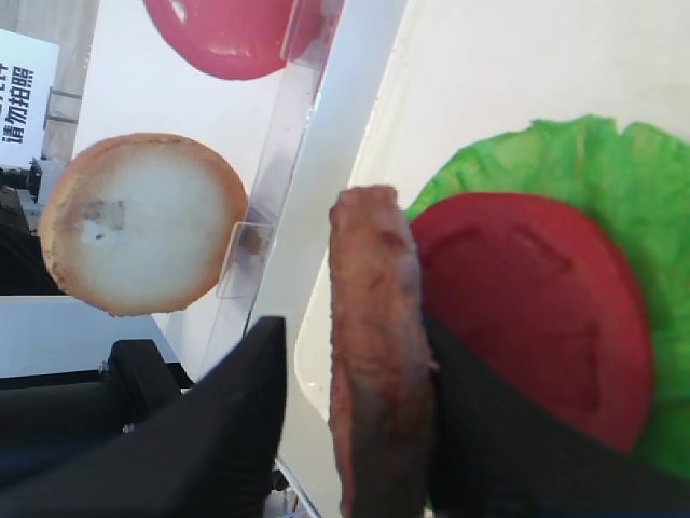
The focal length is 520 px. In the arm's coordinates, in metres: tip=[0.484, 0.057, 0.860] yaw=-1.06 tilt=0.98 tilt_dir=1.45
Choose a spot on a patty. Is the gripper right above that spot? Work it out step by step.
Patty: at (377, 357)
Spot straight below the gripper: (514, 341)
Gap right in the image ≈ 0.026 m (measured parallel to the ground, though from here the point appears left of the landing spot)
Gap up in the image ≈ 0.001 m
Image right, in the arm's axes = (cos(yaw), sin(yaw)) = (cos(-1.06), sin(-1.06)) = (0.489, -0.872)
Image up, in the arm's axes = (-sin(yaw), cos(yaw)) = (0.872, 0.489)
Move = gap right · image right + gap up · image up = 0.026 · (0.489, -0.872) + 0.001 · (0.872, 0.489) = (0.014, -0.022) m
Goal = tip + move = (0.484, 0.057) + (0.014, -0.022) = (0.498, 0.035) m
Length of the move = √(0.014² + (-0.022)²) = 0.026 m
Lined up (within 0.02 m)? 0.026 ≥ 0.02, so no
